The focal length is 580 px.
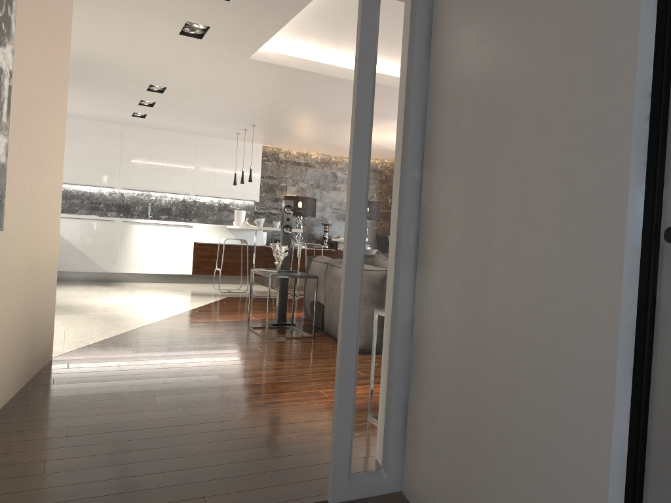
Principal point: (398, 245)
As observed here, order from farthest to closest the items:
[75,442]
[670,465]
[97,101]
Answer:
[97,101] → [75,442] → [670,465]

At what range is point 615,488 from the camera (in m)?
1.10

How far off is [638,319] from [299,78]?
5.27 metres

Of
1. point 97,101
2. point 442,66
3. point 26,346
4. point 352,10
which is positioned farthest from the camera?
point 97,101

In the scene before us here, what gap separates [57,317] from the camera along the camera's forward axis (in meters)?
5.42

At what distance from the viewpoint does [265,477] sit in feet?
7.13

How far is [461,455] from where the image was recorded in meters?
1.68

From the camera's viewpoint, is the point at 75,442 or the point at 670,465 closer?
the point at 670,465

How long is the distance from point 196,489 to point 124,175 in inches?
329

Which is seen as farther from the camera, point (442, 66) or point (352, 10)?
point (352, 10)

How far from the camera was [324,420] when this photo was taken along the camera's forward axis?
2.89 meters

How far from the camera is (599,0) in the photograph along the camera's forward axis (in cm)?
120

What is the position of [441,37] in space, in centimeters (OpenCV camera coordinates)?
(15, -73, 201)

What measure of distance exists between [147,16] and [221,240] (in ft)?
15.4

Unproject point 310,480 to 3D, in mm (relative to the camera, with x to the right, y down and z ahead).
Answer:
(-333, 887, 2178)

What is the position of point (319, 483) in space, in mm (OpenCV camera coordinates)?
(-298, 888, 2157)

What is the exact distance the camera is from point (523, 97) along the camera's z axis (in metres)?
1.47

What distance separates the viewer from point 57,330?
4781mm

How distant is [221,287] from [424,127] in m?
7.79

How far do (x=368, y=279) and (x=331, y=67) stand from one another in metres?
4.10

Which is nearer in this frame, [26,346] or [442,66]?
[442,66]

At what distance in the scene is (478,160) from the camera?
66.4 inches

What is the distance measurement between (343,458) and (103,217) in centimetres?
815
